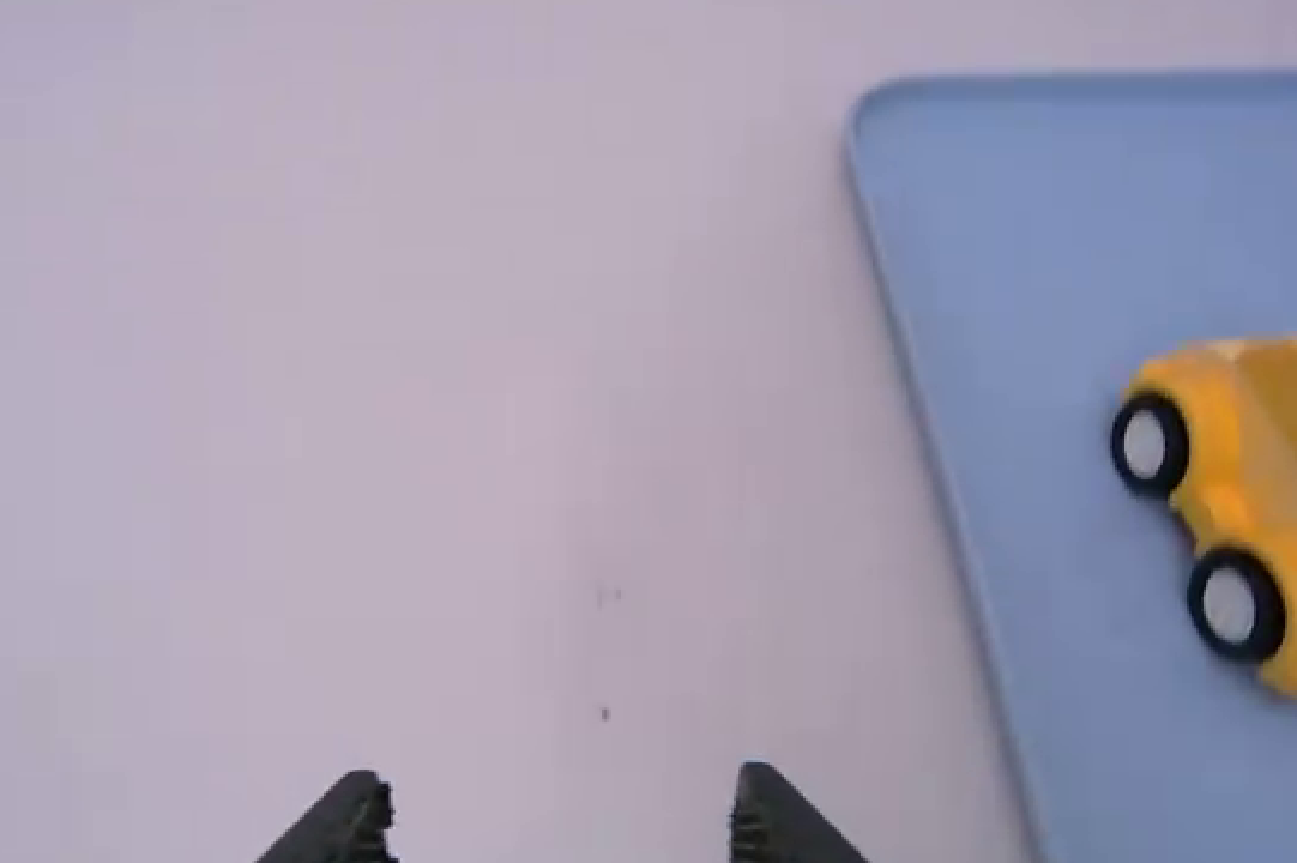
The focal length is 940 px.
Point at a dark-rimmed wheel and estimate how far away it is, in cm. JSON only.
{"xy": [1147, 427], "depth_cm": 25.5}
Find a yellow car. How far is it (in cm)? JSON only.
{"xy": [1216, 427], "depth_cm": 23.7}
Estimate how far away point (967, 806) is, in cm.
21.9
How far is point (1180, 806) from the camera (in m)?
0.216
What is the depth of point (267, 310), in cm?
31.1
